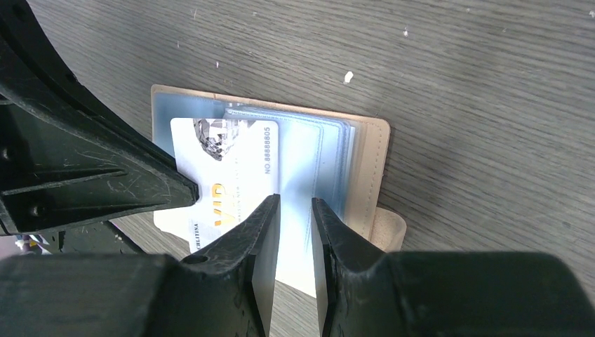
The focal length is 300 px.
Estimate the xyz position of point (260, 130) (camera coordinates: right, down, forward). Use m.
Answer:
(-0.019, -0.019, 0.151)

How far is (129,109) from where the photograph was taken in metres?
0.23

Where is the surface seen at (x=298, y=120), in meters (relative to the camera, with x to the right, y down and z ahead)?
(0.000, -0.024, 0.148)

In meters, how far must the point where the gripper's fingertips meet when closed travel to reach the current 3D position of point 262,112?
0.05

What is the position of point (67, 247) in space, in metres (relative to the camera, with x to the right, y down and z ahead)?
(-0.258, 0.086, 0.333)

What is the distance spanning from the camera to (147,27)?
19.8cm

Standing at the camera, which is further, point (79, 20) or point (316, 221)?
point (79, 20)

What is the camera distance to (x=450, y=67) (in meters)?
0.12

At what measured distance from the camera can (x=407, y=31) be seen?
122mm

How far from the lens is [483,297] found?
3.1 cm

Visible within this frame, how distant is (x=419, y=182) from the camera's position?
0.13 m

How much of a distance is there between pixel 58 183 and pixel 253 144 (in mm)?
91

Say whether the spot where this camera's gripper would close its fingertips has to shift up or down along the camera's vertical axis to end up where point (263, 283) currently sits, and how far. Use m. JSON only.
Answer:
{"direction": "down", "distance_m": 0.021}

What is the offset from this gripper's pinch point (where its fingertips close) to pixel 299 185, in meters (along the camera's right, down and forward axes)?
(0.003, -0.009, 0.006)

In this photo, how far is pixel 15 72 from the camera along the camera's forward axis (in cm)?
12.0

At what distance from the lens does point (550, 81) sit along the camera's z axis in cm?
10.3

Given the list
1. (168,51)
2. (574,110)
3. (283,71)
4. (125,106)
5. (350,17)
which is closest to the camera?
(574,110)

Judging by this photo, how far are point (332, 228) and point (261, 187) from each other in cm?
7.0

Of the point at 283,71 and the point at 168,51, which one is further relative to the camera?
the point at 168,51

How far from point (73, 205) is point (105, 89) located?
0.12 metres

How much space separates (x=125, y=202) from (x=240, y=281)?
120 mm

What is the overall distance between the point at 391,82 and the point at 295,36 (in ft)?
0.17

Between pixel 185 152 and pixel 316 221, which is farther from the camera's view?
pixel 185 152

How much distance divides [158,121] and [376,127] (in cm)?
15.0

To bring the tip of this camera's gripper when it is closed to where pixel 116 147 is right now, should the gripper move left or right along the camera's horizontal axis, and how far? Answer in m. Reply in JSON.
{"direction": "left", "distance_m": 0.083}

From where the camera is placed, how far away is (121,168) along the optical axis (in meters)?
0.15

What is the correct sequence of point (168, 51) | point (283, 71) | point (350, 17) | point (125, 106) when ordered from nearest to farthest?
point (350, 17), point (283, 71), point (168, 51), point (125, 106)
